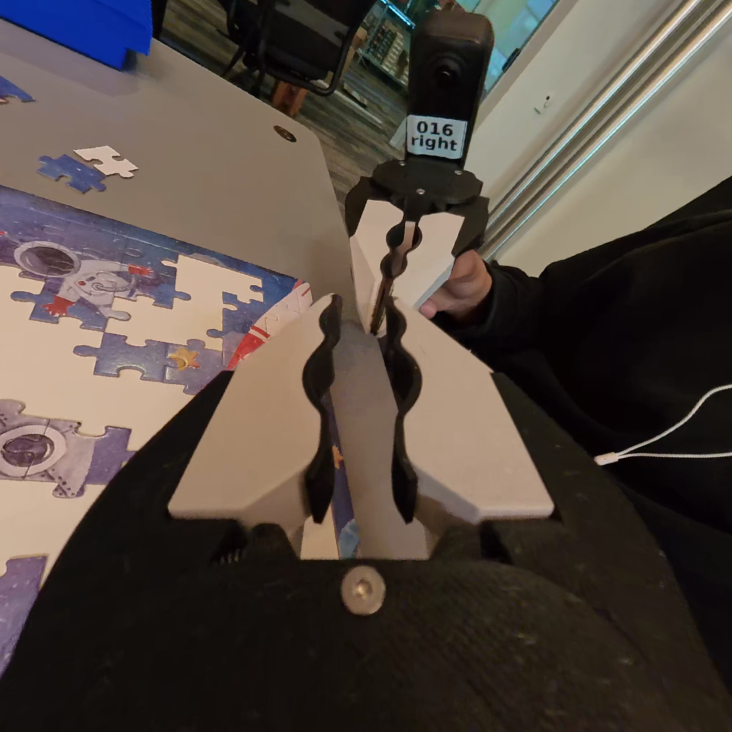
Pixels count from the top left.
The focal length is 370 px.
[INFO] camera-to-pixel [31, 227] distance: 21.2 centimetres
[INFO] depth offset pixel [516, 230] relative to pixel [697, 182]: 88.3 centimetres
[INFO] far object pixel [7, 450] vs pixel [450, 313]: pixel [450, 313]
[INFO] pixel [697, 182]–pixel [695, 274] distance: 251.0 centimetres
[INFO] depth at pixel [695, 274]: 27.2 centimetres
